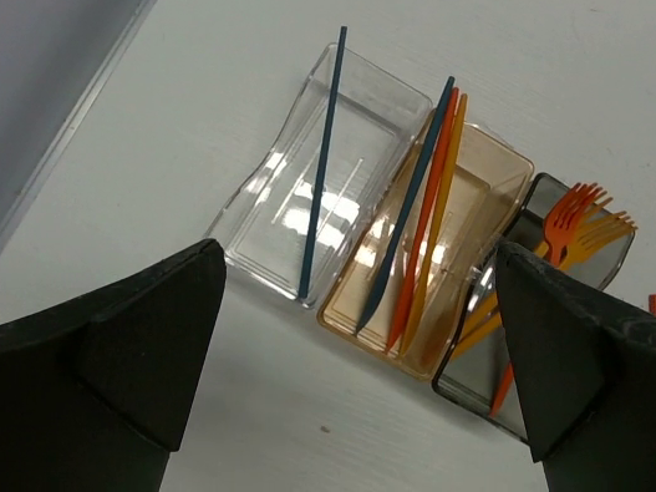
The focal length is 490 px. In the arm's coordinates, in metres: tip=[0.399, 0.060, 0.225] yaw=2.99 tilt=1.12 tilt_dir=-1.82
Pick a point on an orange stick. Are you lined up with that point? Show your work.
Orange stick: pixel (432, 183)
Spot straight below the gripper: (315, 286)
Error right in the picture ≈ 0.073 m
Error up in the picture ≈ 0.066 m
Picture right, in the arm's axes = (cos(yaw), sin(yaw)) = (cos(2.99), sin(2.99)) = (-0.989, 0.151)
Picture up, in the arm's axes = (-sin(yaw), cos(yaw)) = (-0.151, -0.989)
Move = error right · picture right + error up · picture up = 0.073 · (-0.989, 0.151) + 0.066 · (-0.151, -0.989) = (-0.082, -0.054) m
Goal = tip + move = (0.399, 0.060) + (-0.082, -0.054) = (0.317, 0.006) m
Distance to move = √((-0.082)² + (-0.054)²) = 0.098 m
Lined up (within 0.02 m)? 0.098 ≥ 0.02, so no
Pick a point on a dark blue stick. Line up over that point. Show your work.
Dark blue stick: pixel (311, 249)
Spot straight below the gripper: (315, 286)
Error right in the picture ≈ -0.003 m
Error up in the picture ≈ 0.027 m
Picture right, in the arm's axes = (cos(yaw), sin(yaw)) = (cos(2.99), sin(2.99)) = (-0.989, 0.151)
Picture up, in the arm's axes = (-sin(yaw), cos(yaw)) = (-0.151, -0.989)
Move = error right · picture right + error up · picture up = -0.003 · (-0.989, 0.151) + 0.027 · (-0.151, -0.989) = (-0.001, -0.027) m
Goal = tip + move = (0.399, 0.060) + (-0.001, -0.027) = (0.398, 0.033) m
Distance to move = √((-0.001)² + (-0.027)²) = 0.027 m
Lined up already (within 0.02 m)? 0.027 ≥ 0.02, so no
